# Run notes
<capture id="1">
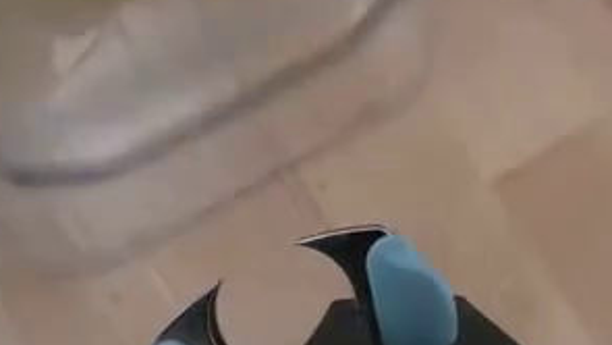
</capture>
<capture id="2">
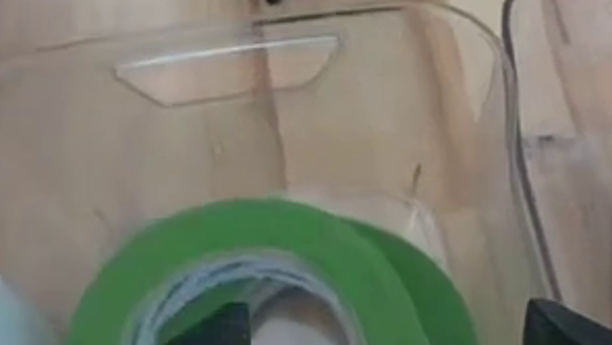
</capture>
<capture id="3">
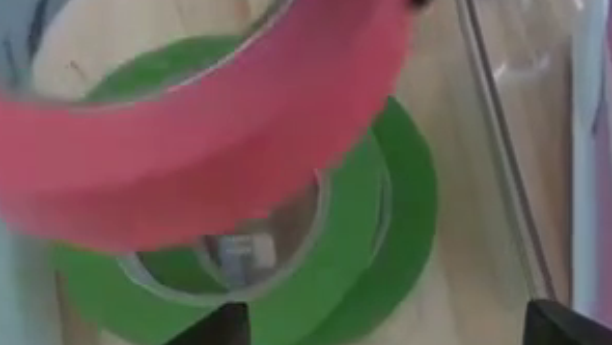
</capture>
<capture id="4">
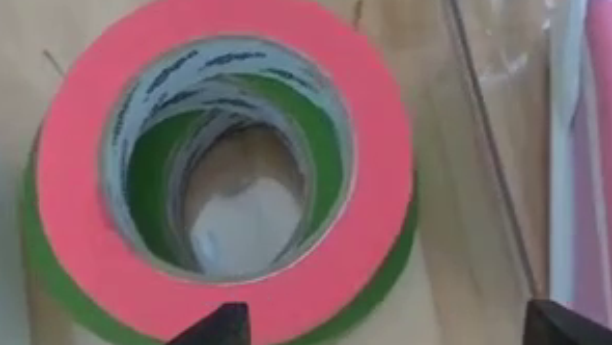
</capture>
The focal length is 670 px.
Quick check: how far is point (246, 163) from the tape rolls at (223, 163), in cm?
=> 1.0 cm
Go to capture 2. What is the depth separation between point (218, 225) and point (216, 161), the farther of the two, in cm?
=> 7.8 cm
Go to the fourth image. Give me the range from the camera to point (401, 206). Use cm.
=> 20.5 cm
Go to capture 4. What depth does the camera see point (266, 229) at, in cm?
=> 28.4 cm
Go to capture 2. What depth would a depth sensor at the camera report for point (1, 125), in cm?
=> 32.3 cm
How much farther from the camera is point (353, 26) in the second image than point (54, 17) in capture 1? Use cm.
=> 11.7 cm
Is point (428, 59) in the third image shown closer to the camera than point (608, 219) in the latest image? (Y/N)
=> N
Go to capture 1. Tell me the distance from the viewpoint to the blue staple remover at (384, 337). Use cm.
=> 9.2 cm
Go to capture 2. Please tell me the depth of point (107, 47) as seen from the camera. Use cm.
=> 34.0 cm
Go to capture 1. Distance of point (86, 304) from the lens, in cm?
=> 19.1 cm
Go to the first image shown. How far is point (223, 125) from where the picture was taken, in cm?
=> 20.6 cm
